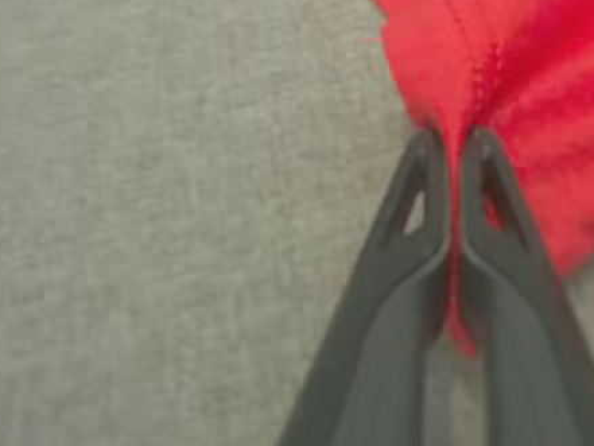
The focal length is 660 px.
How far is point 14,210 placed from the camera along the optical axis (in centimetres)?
19.4

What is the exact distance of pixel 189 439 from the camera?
13.6cm

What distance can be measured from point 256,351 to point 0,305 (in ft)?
0.225

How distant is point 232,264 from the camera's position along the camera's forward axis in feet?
0.517

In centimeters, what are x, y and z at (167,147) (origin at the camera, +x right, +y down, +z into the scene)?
(-3.5, -2.1, 18.9)

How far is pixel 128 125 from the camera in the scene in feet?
0.655

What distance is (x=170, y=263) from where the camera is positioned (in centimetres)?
16.4

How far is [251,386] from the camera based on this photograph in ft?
0.453

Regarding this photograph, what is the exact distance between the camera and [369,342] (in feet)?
0.235

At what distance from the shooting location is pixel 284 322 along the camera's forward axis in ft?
0.471

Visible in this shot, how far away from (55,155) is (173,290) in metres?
0.070

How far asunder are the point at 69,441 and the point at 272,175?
0.228 ft

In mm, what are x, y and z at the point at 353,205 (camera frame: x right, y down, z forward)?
(13, -4, 156)

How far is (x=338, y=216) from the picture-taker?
0.511 ft

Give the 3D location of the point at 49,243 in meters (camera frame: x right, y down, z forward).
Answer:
(-0.061, 0.004, 0.181)
